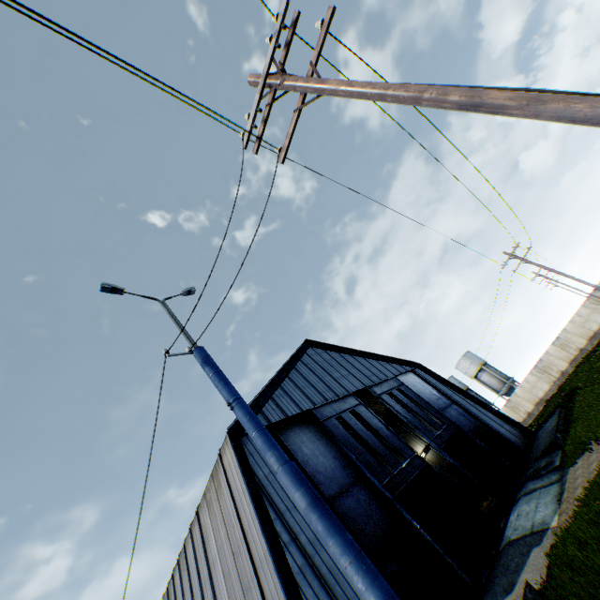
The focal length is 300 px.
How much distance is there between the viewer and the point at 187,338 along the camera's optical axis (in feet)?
19.1

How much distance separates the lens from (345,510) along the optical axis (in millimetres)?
13844

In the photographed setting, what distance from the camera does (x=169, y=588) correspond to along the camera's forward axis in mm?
18250

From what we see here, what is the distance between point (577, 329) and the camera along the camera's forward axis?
39.0 metres

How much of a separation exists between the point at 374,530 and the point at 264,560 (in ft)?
18.2

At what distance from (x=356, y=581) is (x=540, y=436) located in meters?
29.3

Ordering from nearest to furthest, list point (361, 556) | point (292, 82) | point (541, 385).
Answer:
point (361, 556) < point (292, 82) < point (541, 385)

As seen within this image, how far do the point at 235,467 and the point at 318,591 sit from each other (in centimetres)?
525

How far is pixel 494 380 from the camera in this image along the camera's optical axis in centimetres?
5050

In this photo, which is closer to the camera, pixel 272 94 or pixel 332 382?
pixel 272 94

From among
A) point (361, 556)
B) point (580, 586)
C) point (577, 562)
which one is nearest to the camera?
point (361, 556)

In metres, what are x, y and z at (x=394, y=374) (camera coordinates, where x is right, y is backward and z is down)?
(8.61, -27.42, 6.81)

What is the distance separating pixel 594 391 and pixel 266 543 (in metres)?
23.1

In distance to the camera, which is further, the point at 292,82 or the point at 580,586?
the point at 580,586

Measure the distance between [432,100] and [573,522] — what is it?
15039 millimetres

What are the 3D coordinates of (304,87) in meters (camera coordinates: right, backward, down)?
(0.07, -4.74, -3.35)

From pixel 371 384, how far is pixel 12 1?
2452 cm

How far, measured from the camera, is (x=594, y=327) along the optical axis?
3794 cm

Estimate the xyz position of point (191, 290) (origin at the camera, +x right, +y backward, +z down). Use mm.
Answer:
(-2772, -7680, -252)

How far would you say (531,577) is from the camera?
10.4 m

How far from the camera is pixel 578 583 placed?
7898mm

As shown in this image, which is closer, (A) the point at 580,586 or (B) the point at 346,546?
(B) the point at 346,546

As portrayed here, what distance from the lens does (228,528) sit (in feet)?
43.1
